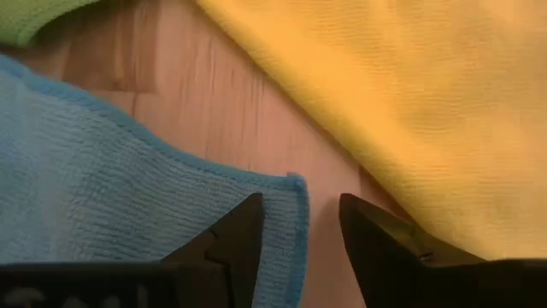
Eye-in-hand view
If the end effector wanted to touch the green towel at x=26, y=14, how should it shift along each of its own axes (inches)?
Left: 4.1 inches, up: 2.7 inches, forward: 0.8 inches.
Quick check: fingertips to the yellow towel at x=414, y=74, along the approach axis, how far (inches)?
1.0 inches.
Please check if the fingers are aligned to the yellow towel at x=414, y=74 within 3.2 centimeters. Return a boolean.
False
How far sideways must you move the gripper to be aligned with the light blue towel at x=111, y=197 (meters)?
Left: 0.070 meters.
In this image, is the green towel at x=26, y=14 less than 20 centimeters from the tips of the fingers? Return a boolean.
True
